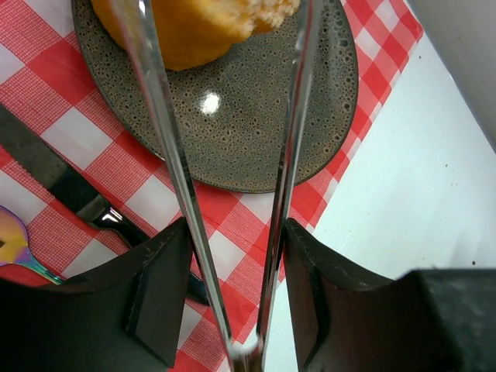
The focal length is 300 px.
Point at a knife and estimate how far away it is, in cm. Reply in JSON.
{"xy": [28, 149], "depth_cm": 18.0}
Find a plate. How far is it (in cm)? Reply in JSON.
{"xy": [229, 101], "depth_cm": 24.5}
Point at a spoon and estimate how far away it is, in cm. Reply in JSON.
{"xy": [14, 247], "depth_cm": 17.2}
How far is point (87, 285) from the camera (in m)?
0.069
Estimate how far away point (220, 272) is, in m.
0.234
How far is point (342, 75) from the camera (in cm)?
29.6
